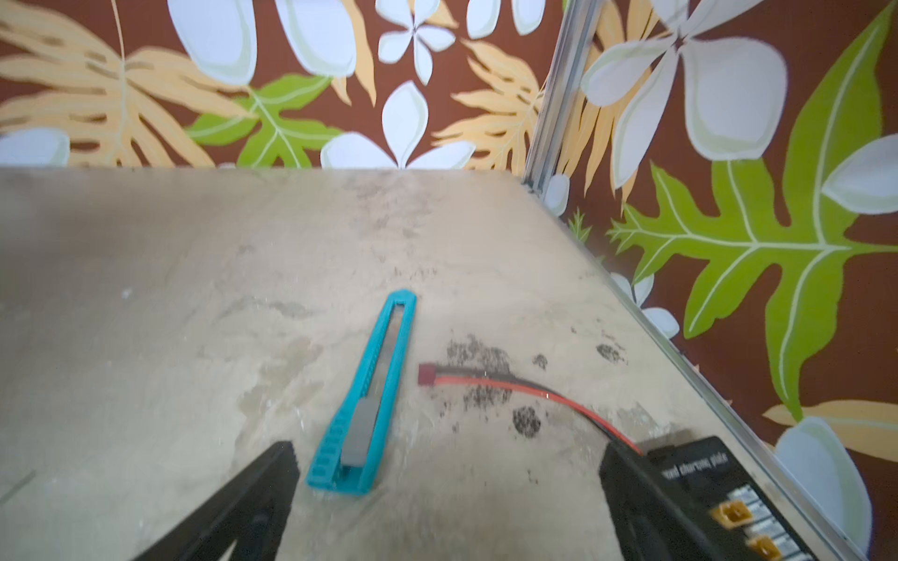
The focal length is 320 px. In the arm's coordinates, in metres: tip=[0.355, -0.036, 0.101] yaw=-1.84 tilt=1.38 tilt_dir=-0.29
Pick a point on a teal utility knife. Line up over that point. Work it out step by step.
Teal utility knife: at (344, 466)
Spot straight below the gripper: (430, 552)
Offset right in the image ~ -0.048 m
Offset up in the image ~ 0.029 m
Image right, in the arm's axes = (cos(yaw), sin(yaw)) = (cos(-1.84), sin(-1.84)) = (-0.266, -0.964)
Image up, in the arm's axes = (-sin(yaw), cos(yaw)) = (0.964, -0.266)
Move = offset right * image right + offset up * image up = -0.048 * (-0.266, -0.964) + 0.029 * (0.964, -0.266) = (0.041, 0.039) m
New position = tip + move = (0.355, -0.036) + (0.041, 0.039) = (0.396, 0.003) m
Distance to move = sqrt(0.041**2 + 0.039**2) = 0.057 m
Already lined up (within 0.02 m)? 0.057 >= 0.02, so no
